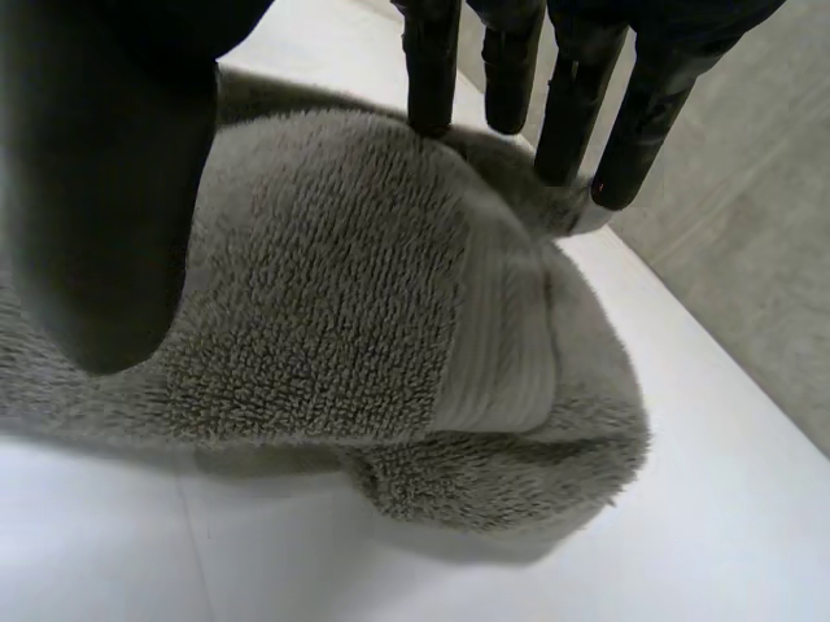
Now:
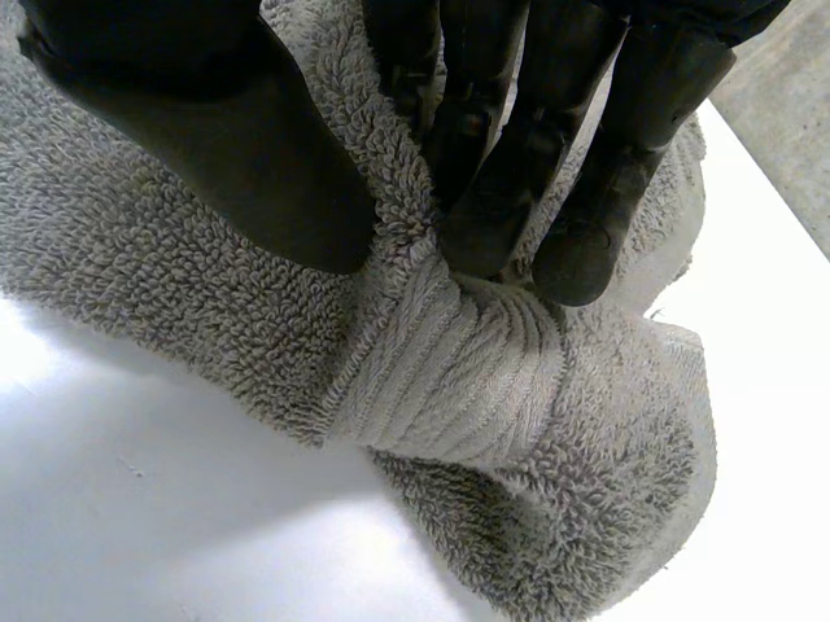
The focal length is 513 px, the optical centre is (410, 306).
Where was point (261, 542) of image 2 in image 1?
out of view
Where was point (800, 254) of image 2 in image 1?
[796, 461]
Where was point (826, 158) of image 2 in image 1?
[794, 341]
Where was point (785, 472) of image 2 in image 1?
out of view
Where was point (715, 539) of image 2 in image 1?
out of view
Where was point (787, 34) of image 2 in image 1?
[720, 211]
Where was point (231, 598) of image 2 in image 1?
out of view
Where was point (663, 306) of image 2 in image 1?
[652, 597]
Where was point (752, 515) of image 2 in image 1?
out of view
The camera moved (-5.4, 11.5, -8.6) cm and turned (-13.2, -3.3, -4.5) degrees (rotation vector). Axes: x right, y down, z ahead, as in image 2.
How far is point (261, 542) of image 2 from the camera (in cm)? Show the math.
Match in image 1: out of view, so can't triangulate
Estimated depth ≈ 25.2 cm
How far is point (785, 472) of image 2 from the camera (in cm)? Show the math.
Match in image 1: out of view, so can't triangulate
Estimated depth ≈ 38.9 cm
